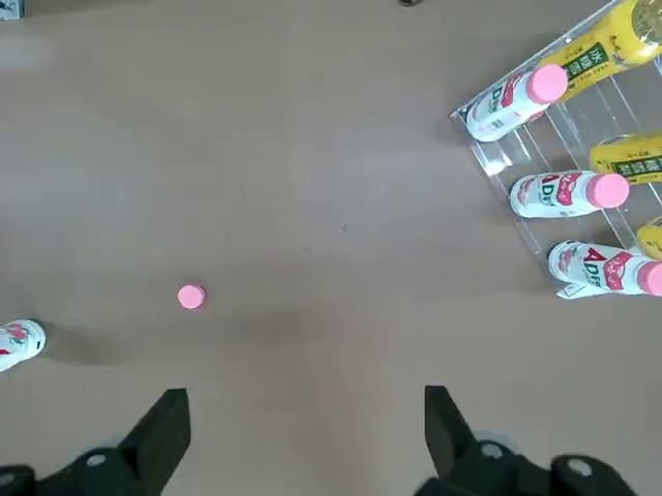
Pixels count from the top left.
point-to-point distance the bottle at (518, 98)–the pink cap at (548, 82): 36 mm
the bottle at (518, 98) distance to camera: 461 mm
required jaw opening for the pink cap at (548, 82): 41 mm
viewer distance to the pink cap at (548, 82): 431 mm
